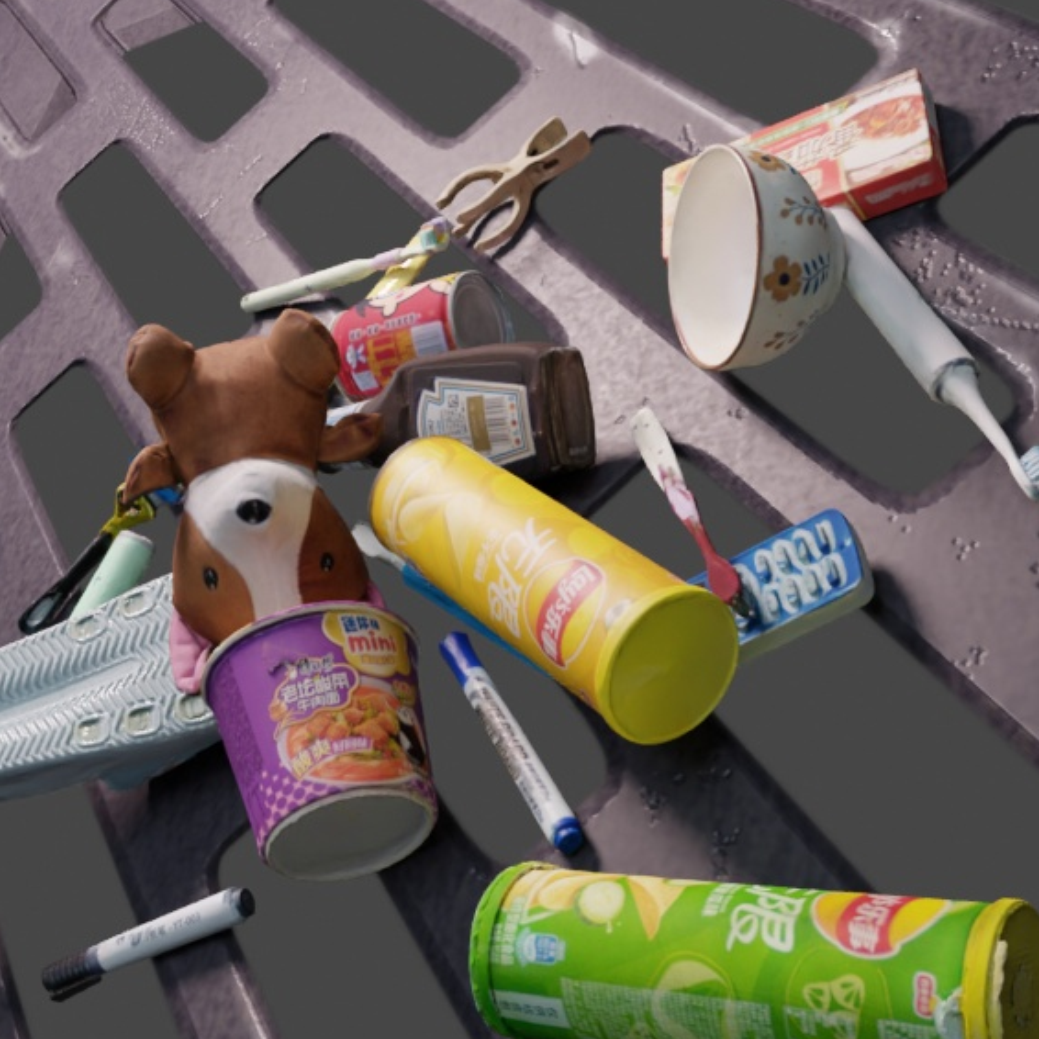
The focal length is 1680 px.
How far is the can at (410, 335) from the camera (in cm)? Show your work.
Edges: (338, 376), (506, 308)
True span parallel to the image plane ≈ 10.6 cm
Apparent span = √((506 − 338)² + (376 − 308)²) = 181 px
Distance from the camera = focal length × true span ÷ apparent span = 1680 × 10.6 ÷ 181 = 98.4 cm
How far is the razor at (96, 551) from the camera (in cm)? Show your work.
Edges: (21, 633), (176, 478)
True span parallel to the image plane ≈ 14.1 cm
Apparent span = √((176 − 21)² + (633 − 478)²) = 219 px
Distance from the camera = focal length × true span ÷ apparent span = 1680 × 14.1 ÷ 219 = 108.2 cm
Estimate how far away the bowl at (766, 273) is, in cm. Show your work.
Edges: (735, 145), (735, 370)
True span parallel to the image plane ≈ 11.3 cm
Apparent span = 370 − 145 = 225 px
Distance from the camera = focal length × true span ÷ apparent span = 1680 × 11.3 ÷ 225 = 84.4 cm
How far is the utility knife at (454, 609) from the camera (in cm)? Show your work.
Edges: (358, 523), (533, 669)
True span parallel to the image plane ≈ 11.9 cm
Apparent span = √((533 − 358)² + (669 − 523)²) = 228 px
Distance from the camera = focal length × true span ÷ apparent span = 1680 × 11.9 ÷ 228 = 87.7 cm
